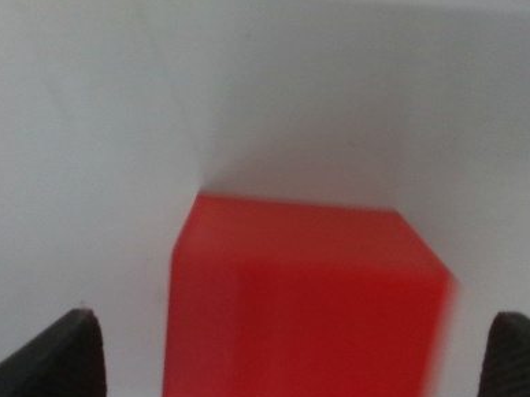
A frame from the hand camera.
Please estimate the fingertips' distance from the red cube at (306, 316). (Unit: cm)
1.2 cm
